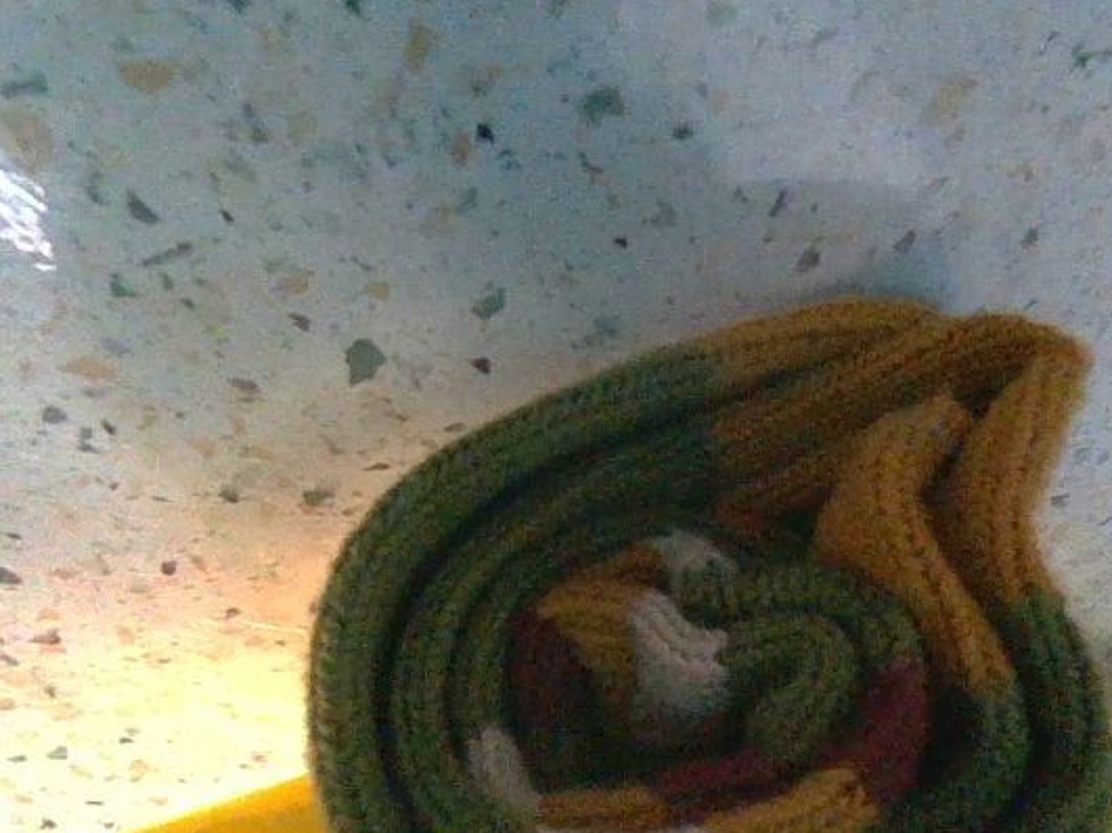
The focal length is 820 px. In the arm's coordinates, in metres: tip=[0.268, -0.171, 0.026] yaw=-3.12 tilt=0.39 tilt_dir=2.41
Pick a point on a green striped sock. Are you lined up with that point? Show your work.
Green striped sock: pixel (700, 677)
Going straight down, the gripper lands at: (606, 656)
Gap right in the picture ~ 0.004 m
Gap up in the picture ~ 0.028 m (measured in the arm's xy plane; from this camera angle, the point appears below the landing spot)
Picture right, in the arm's axes = (cos(yaw), sin(yaw)) = (cos(-3.12), sin(-3.12)) = (-1.000, -0.022)
Picture up, in the arm's axes = (-sin(yaw), cos(yaw)) = (0.022, -1.000)
Move = gap right * picture right + gap up * picture up = 0.004 * (-1.000, -0.022) + 0.028 * (0.022, -1.000) = (-0.003, -0.028) m
Target = tip + move = (0.268, -0.171) + (-0.003, -0.028) = (0.265, -0.199) m
Length of the move = sqrt((-0.003)**2 + (-0.028)**2) = 0.028 m
Lined up (within 0.02 m)? 0.028 >= 0.02, so no
